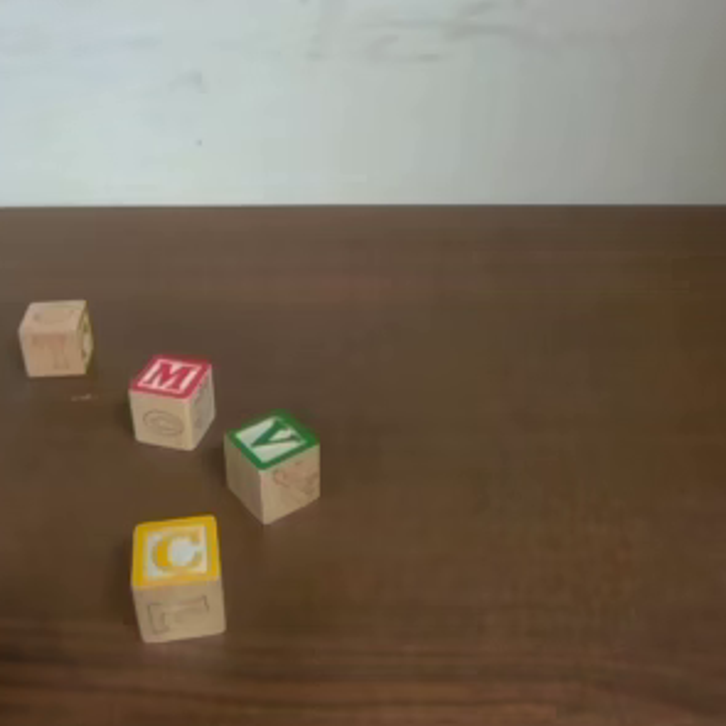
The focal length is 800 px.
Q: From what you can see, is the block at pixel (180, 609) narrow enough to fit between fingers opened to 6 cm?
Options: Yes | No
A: Yes
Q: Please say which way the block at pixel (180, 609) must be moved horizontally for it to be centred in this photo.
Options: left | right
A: right
